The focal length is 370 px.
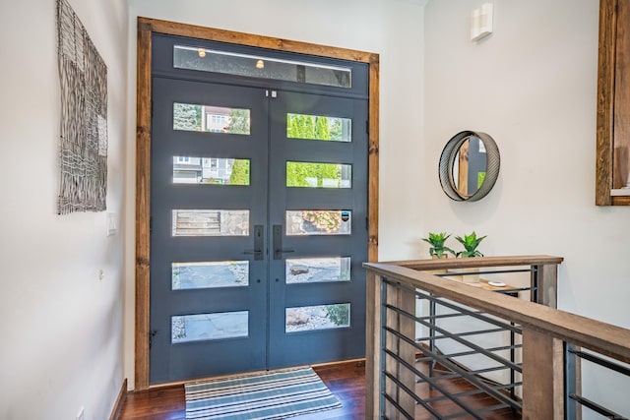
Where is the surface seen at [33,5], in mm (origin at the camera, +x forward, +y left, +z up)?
(1049, 795, 579)

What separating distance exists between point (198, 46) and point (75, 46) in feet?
5.14

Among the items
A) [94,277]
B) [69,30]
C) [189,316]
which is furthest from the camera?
[189,316]

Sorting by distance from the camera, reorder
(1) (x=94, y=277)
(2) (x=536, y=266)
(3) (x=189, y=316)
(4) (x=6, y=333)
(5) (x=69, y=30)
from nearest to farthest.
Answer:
(4) (x=6, y=333)
(5) (x=69, y=30)
(1) (x=94, y=277)
(2) (x=536, y=266)
(3) (x=189, y=316)

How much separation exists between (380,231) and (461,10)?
195cm

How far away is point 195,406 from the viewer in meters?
2.43

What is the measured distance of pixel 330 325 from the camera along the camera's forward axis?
10.4ft

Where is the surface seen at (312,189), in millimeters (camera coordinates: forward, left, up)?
(3111, 21, 174)

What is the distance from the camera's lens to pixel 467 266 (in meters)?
1.88

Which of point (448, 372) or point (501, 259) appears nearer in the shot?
point (501, 259)

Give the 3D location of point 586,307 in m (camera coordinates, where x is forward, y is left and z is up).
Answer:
(2.05, -1.50, -0.54)

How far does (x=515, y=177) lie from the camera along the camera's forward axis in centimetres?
252

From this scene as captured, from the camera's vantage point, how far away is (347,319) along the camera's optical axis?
323 cm

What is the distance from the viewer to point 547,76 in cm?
229

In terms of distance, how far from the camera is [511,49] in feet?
8.45

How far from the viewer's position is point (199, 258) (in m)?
2.83

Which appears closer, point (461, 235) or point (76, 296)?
point (76, 296)

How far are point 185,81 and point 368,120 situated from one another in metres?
1.53

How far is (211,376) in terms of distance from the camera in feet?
9.29

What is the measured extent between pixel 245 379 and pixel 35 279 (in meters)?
2.06

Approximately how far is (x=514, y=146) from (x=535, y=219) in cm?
53

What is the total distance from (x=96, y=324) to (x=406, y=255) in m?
2.48

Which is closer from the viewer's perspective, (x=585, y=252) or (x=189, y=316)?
(x=585, y=252)
